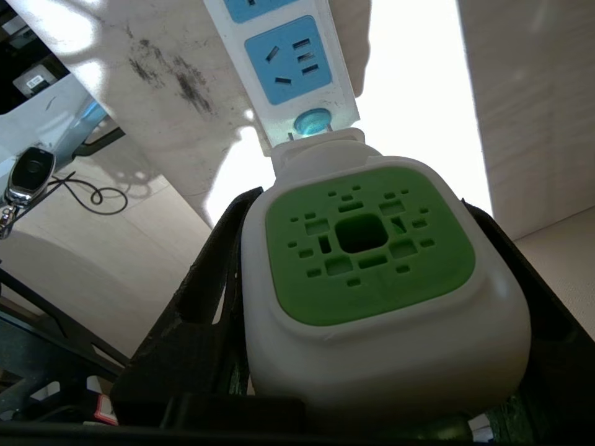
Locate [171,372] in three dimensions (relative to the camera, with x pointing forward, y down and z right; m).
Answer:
(0.073, 0.027, -0.022)

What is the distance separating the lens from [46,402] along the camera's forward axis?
369 mm

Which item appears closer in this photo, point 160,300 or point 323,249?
point 323,249

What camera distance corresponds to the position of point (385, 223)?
79 mm

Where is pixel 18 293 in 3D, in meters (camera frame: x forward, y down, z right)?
(0.335, 0.056, -0.220)

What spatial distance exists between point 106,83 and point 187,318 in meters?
0.186

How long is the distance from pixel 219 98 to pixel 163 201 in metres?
1.027

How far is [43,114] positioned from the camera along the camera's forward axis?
749mm

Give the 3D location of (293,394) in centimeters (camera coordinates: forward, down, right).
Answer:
(6.6, 2.8, -0.1)

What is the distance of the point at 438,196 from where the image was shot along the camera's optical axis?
0.273ft

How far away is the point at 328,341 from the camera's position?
2.61 inches

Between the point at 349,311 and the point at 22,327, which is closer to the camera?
the point at 349,311

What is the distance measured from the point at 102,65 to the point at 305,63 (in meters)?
0.108

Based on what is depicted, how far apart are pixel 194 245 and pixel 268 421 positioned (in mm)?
1296

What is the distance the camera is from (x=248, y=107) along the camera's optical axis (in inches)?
9.37

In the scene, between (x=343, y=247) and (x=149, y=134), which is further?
(x=149, y=134)

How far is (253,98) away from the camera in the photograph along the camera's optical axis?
208 mm

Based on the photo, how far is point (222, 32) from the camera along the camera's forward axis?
0.613 feet

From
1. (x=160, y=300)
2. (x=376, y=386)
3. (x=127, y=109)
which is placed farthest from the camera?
(x=160, y=300)

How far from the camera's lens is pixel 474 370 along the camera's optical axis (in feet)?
0.213

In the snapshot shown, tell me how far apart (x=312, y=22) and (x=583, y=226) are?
12.77 inches

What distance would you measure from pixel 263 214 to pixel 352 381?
4.0cm

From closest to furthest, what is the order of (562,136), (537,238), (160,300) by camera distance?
(562,136) → (537,238) → (160,300)
